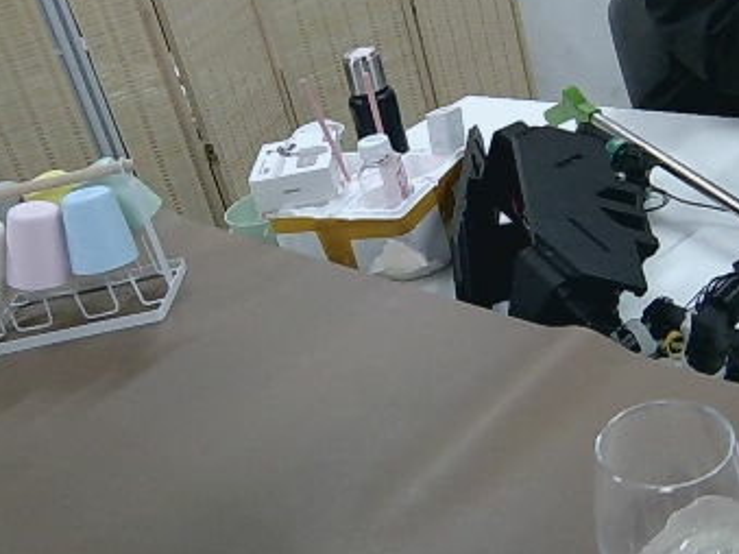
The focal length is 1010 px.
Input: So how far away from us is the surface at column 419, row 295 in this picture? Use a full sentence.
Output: The depth of the surface at column 419, row 295 is 105.7 centimetres.
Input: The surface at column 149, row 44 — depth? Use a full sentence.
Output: The range from the camera to the surface at column 149, row 44 is 190.3 centimetres.
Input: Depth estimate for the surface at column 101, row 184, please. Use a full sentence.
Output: The range from the camera to the surface at column 101, row 184 is 115.8 centimetres.
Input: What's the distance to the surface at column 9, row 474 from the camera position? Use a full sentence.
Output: Along the camera's viewing axis, the surface at column 9, row 474 is 96.7 centimetres out.
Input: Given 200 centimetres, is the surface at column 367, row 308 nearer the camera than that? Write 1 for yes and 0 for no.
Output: 1
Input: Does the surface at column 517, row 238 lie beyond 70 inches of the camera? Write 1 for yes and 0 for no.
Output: 0
